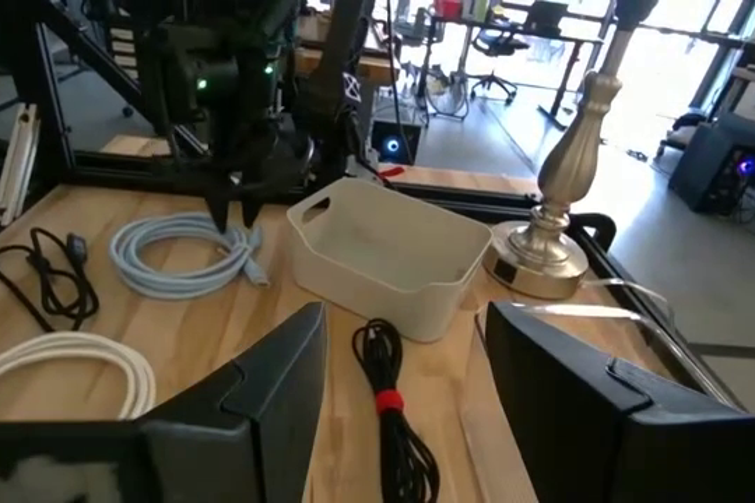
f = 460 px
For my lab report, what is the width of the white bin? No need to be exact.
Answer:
About 200 millimetres.
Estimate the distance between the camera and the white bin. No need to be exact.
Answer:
The camera is 561 millimetres from the white bin.
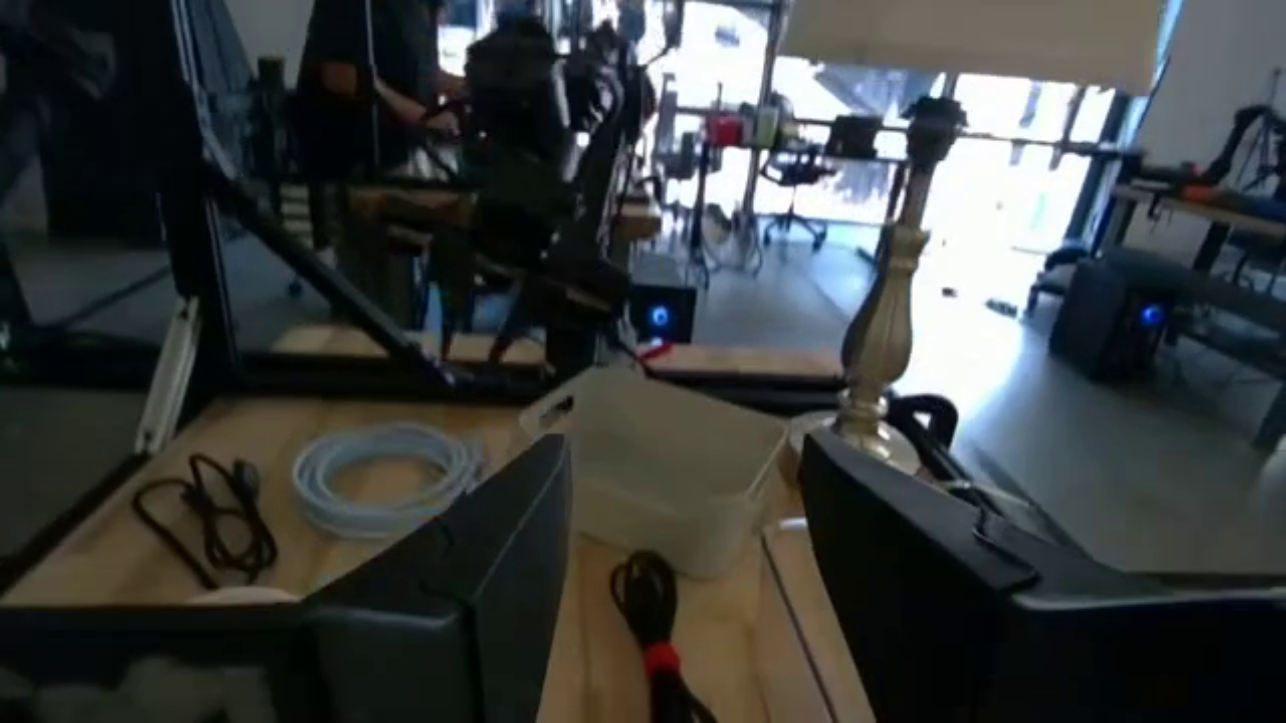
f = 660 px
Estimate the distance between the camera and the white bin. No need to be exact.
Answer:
The camera is 598 millimetres from the white bin.
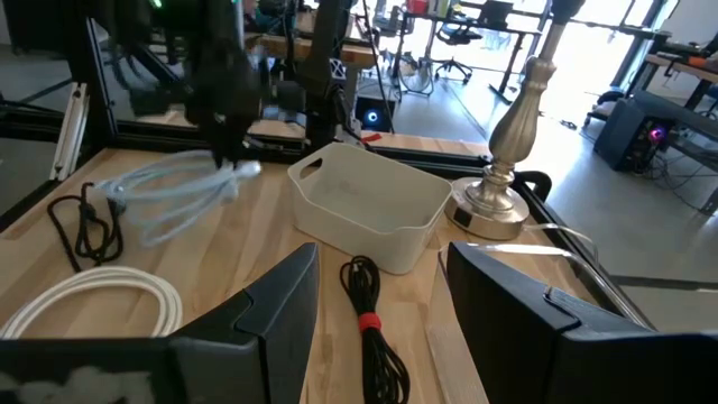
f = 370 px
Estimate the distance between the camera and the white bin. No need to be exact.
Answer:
The camera is 562 millimetres from the white bin.
